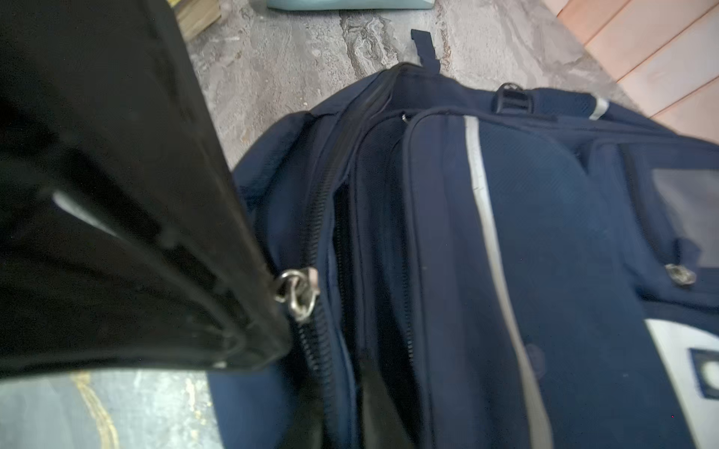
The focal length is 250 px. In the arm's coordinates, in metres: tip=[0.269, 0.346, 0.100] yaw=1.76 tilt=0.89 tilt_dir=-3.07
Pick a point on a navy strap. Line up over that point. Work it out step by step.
Navy strap: pixel (420, 36)
Spot straight below the gripper: (339, 362)
Offset right in the image ~ 0.113 m
Offset up in the image ~ 0.326 m
Image right, in the arm's axes = (cos(yaw), sin(yaw)) = (cos(1.76), sin(1.76)) = (-0.188, 0.982)
Image up, in the arm's axes = (-sin(yaw), cos(yaw)) = (-0.982, -0.188)
Move = offset right * image right + offset up * image up = 0.113 * (-0.188, 0.982) + 0.326 * (-0.982, -0.188) = (-0.341, 0.050) m
New position = tip + move = (0.269, 0.346) + (-0.341, 0.050) = (-0.072, 0.396) m
Length of the move = sqrt((-0.341)**2 + 0.050**2) = 0.345 m
Lined up before the move (within 0.02 m)? 0.345 >= 0.02, so no
